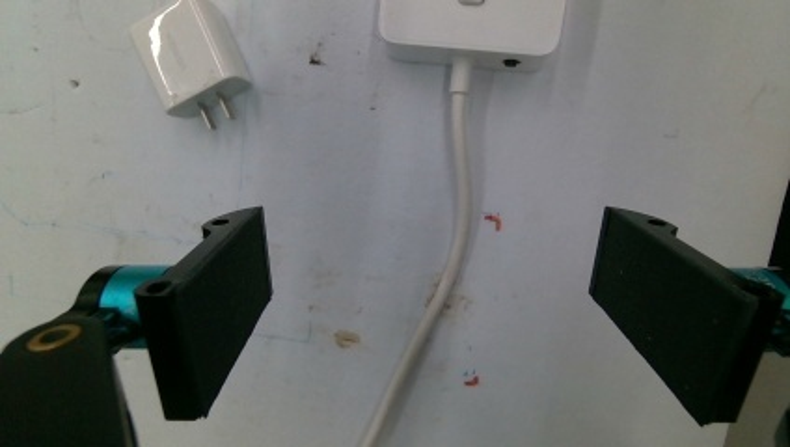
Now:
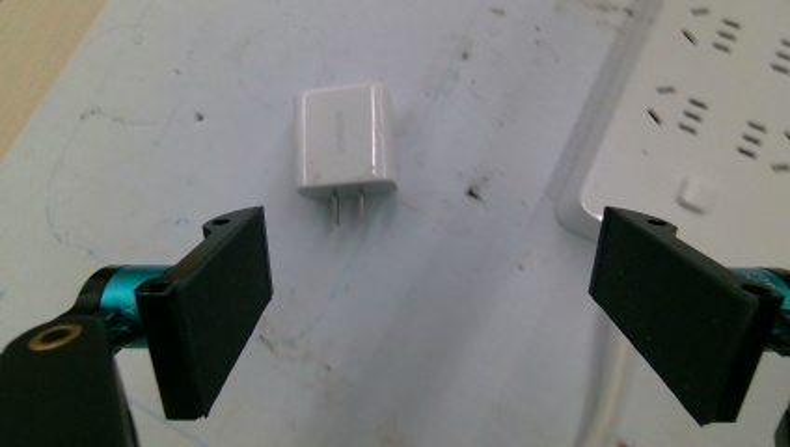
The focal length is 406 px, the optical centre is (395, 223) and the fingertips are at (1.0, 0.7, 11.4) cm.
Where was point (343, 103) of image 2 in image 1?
[168, 23]
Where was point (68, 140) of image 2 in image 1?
out of view
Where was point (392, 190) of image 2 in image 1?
[248, 85]
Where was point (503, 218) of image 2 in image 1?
[347, 72]
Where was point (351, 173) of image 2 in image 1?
[199, 82]
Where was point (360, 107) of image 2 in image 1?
[184, 20]
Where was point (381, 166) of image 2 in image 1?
[220, 68]
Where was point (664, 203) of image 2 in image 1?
[448, 7]
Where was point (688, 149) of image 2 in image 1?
out of view
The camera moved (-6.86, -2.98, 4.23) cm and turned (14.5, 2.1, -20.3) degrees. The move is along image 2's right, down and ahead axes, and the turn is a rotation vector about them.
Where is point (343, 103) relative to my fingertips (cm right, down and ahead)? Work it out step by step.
Same point in image 1: (168, 23)
Lens distortion: small
With the camera's turn undone = (168, 23) rotated by (-14.5, -2.1, 20.3) degrees = (233, 74)
Disparity in x = 233 - 343 = -110 px
Pixels from centre = 233 - 395 = -162 px
Depth = (focal length · move right - pixels from centre · move ahead) / disparity = (406 · (-6.86) - (-162) · 4.23) / (-110) = (-2785.16 - (-685.26)) / (-110) = -2099.9 / (-110) = 19.1 cm
Right of the camera = (x - centre x) · depth / focal length = (343 - 395) · 19.1 / 406 = -2.4 cm
Down from the camera = (y - centre y) · depth / focal length = (103 - 223) · 19.1 / 406 = -5.6 cm
Offset = (right, down, depth) - fingertips = (-2.4, -5.6, 19.1) - (1.0, 0.7, 11.4) = (-3.4, -6.3, 7.7) cm
Would closing now pinch that exact spot? no
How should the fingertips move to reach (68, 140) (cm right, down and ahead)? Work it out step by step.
Same point in image 1: out of view, so can't triangulate
Depth ≈ 22.5 cm
Right of the camera ≈ -18.4 cm
Down from the camera ≈ -4.7 cm
Offset = (right, down, depth) - fingertips = (-18.4, -4.7, 22.5) - (1.0, 0.7, 11.4) = (-19.4, -5.4, 11.1) cm
Would closing now pinch that exact spot? no
